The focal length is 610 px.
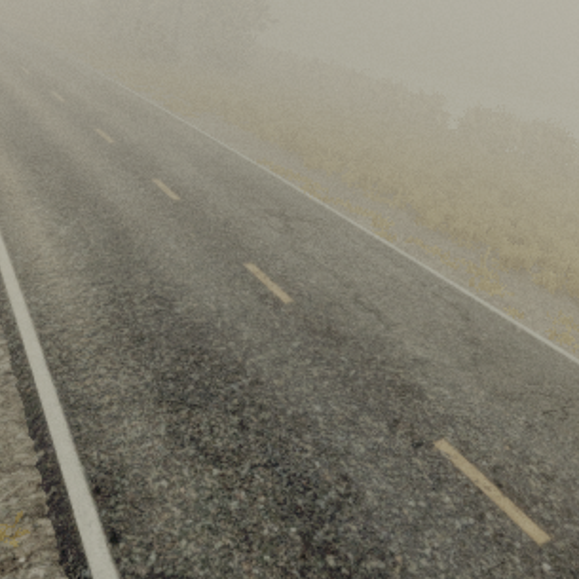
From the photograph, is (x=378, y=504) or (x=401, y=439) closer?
(x=378, y=504)

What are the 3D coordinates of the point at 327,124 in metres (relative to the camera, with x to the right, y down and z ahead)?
(1.59, -6.86, 24.21)

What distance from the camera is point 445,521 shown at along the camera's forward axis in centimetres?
606

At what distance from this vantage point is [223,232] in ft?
39.5

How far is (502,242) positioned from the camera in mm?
13847

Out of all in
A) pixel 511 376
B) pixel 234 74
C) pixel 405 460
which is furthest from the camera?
pixel 234 74

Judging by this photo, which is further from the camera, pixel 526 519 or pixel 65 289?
pixel 65 289

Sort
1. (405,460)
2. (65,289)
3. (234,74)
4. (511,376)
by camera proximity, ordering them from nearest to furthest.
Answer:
(405,460) < (511,376) < (65,289) < (234,74)

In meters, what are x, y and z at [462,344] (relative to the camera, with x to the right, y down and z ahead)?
(2.65, 0.79, 9.24)

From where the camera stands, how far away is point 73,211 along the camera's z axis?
12.2 meters

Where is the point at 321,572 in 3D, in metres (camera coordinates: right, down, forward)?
(0.30, 2.32, 5.48)

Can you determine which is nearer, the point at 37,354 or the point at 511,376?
the point at 37,354

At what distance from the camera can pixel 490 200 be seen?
57.5ft

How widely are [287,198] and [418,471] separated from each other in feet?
30.7

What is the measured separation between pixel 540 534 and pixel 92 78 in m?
26.8

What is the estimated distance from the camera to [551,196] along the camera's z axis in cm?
1832

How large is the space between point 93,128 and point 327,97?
16.8m

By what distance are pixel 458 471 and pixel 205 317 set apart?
4091 millimetres

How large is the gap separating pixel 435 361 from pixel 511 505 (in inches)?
103

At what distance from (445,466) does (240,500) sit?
87.4 inches
